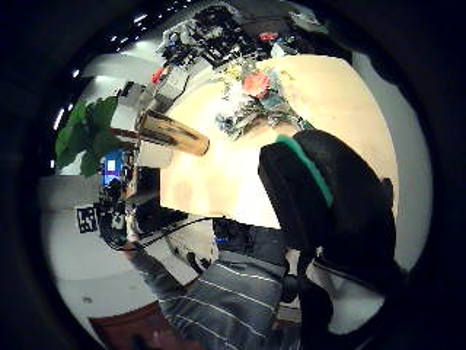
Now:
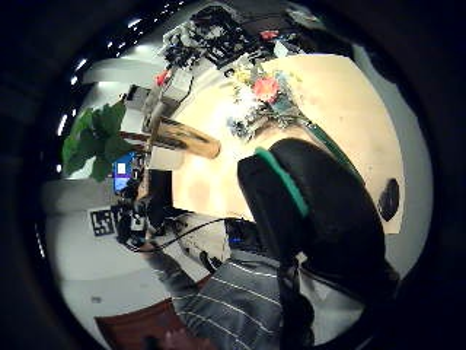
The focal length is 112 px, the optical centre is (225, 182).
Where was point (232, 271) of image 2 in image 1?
[220, 273]
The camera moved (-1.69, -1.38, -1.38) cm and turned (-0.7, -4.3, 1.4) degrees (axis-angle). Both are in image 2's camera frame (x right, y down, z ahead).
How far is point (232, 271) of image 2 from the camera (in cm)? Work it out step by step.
In image 1: (220, 273)
Lens distortion: too large to triangulate
Depth by eye ~ 44.2 cm
